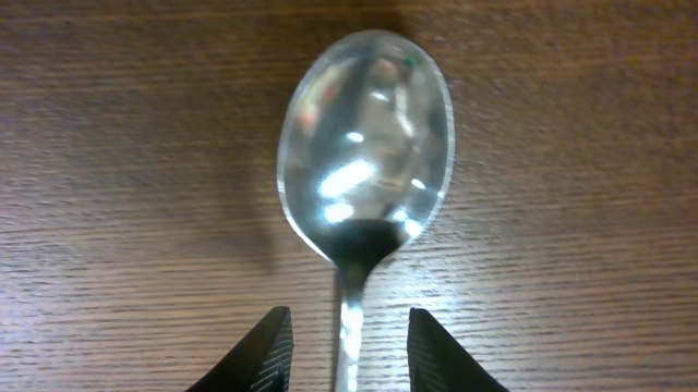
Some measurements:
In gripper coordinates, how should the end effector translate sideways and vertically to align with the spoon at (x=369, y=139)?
It's 0.2 inches right and 1.8 inches up in the gripper's frame.
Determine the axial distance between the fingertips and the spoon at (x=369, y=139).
The spoon at (x=369, y=139): 0.5 inches.
